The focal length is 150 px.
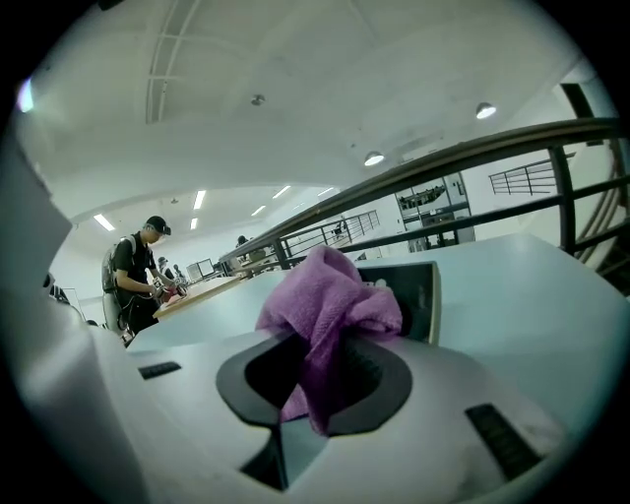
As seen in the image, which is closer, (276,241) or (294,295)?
(294,295)

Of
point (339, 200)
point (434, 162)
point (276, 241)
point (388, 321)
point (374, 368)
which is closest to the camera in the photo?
point (374, 368)

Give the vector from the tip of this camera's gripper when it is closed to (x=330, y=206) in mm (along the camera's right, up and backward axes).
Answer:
(69, 237, -501)

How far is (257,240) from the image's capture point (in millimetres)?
1081

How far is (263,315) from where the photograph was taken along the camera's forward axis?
0.104 m

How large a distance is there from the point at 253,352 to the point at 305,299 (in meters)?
0.045

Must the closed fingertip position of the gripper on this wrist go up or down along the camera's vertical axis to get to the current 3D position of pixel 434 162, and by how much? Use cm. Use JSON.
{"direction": "up", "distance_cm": 31.3}

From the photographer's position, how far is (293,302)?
0.097 m

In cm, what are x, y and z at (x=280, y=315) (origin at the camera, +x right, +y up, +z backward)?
(-2.5, -4.6, -9.7)

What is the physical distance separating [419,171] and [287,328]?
20.88 inches

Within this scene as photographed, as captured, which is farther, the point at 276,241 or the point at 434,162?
the point at 276,241

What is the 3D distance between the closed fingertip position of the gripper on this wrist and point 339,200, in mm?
542

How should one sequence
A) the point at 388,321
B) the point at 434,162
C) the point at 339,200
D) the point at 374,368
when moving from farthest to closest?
the point at 339,200 > the point at 434,162 > the point at 388,321 > the point at 374,368

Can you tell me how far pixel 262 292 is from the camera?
20.62 inches

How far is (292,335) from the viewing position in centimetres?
8.5

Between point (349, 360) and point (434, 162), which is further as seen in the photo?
point (434, 162)

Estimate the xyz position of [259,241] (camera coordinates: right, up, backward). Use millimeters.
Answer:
(-418, 63, -1069)

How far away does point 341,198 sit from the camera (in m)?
0.569

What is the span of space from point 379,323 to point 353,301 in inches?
0.83

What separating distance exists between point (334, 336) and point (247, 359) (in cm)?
5.3

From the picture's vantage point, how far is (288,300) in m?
0.098

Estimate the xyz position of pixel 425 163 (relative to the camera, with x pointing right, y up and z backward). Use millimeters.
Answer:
(334, 262, -353)

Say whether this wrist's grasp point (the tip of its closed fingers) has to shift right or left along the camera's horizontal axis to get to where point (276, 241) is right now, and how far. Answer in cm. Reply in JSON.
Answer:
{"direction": "left", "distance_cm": 24.7}

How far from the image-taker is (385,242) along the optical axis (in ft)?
1.770

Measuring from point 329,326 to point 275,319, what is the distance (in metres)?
0.039

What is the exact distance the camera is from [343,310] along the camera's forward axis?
88 mm

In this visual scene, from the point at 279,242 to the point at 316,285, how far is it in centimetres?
88.6
